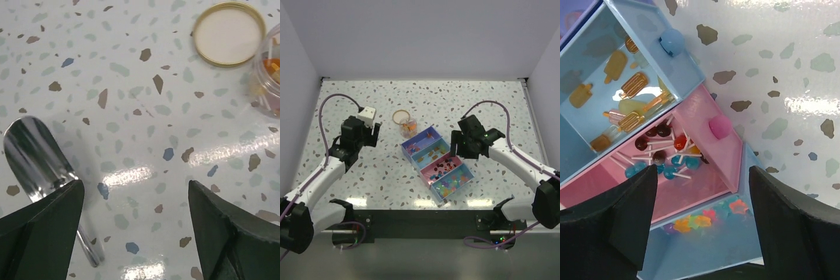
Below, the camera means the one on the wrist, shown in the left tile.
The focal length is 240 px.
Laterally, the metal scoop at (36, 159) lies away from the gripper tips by 0.110 m left.
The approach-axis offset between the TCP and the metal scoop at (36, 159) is 0.075 m.
